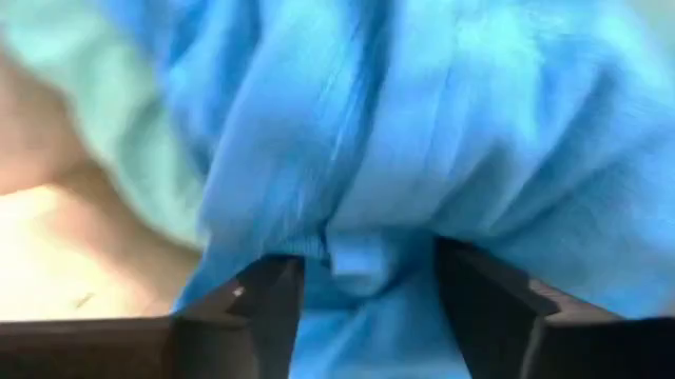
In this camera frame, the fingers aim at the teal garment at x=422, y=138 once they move up.
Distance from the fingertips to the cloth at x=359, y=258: 24 millimeters.
